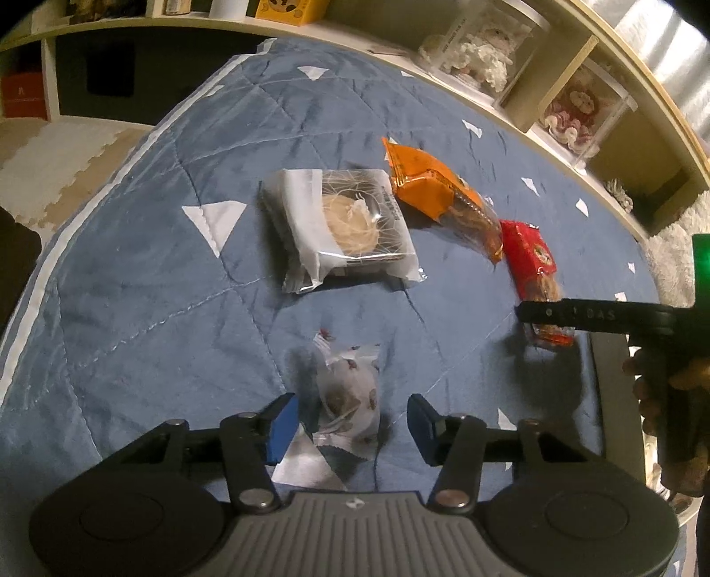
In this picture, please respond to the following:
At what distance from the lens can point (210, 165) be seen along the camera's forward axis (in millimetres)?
189

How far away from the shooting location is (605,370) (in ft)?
0.922

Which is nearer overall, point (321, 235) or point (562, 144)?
point (321, 235)

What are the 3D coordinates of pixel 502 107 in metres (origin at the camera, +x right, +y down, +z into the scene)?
(0.280, -0.408, 0.482)

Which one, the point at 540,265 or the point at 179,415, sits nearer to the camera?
the point at 179,415

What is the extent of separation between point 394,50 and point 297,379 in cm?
61.8

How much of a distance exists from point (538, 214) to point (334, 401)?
359mm

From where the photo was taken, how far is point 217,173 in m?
0.187

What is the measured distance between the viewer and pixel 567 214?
0.399m

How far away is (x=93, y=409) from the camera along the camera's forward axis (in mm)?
110

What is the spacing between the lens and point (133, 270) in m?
0.143

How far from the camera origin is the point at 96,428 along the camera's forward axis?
0.107 m

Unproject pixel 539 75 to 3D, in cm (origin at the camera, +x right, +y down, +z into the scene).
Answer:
(32.2, -43.1, 38.5)

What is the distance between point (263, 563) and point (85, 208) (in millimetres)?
228

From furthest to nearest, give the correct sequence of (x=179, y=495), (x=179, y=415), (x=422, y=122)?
(x=422, y=122) > (x=179, y=415) > (x=179, y=495)

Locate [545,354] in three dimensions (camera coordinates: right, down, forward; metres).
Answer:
(0.172, 0.028, 0.262)

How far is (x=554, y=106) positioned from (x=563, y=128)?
0.055m

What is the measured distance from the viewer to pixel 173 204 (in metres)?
0.167

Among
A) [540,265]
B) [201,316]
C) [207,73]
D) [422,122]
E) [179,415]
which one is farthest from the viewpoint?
[207,73]

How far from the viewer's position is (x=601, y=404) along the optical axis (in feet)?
0.897

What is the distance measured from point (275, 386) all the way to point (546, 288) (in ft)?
0.789

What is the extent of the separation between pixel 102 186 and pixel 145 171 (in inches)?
1.47
